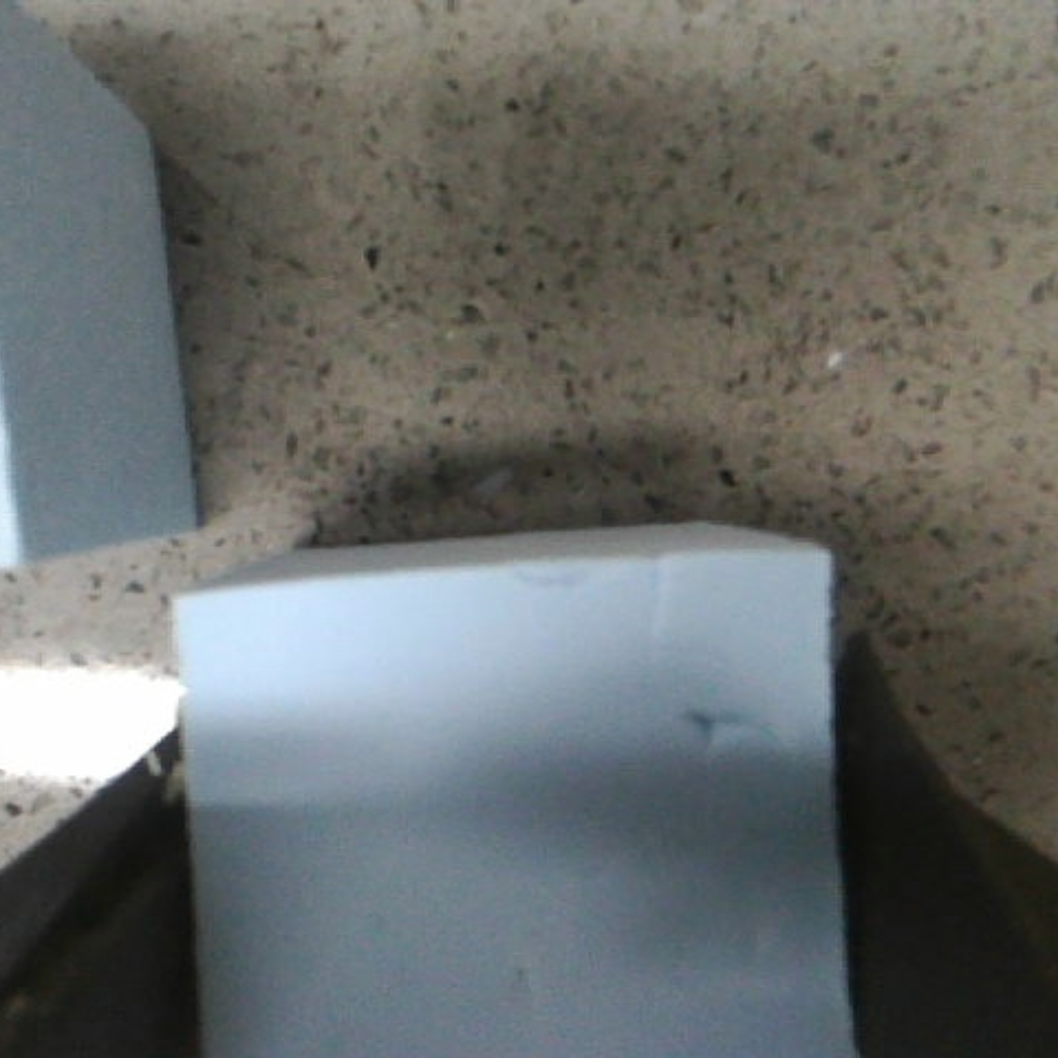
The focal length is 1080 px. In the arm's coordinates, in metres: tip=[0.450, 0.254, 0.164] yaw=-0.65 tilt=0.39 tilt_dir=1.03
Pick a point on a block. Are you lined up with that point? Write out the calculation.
Block: at (512, 776)
Spot straight below the gripper: (516, 801)
Error right in the image: about 0.000 m
Error up in the image: about 0.006 m
Image right, in the arm's axes = (cos(yaw), sin(yaw)) = (cos(-0.65), sin(-0.65)) = (0.796, -0.605)
Image up, in the arm's axes = (-sin(yaw), cos(yaw)) = (0.605, 0.796)
Move = error right * image right + error up * image up = 0.000 * (0.796, -0.605) + 0.006 * (0.605, 0.796) = (0.004, 0.005) m
Target = tip + move = (0.450, 0.254) + (0.004, 0.005) = (0.454, 0.259) m
Length of the move = sqrt(0.004^2 + 0.005^2) = 0.006 m
Lined up (within 0.02 m)? 0.006 < 0.02, so yes
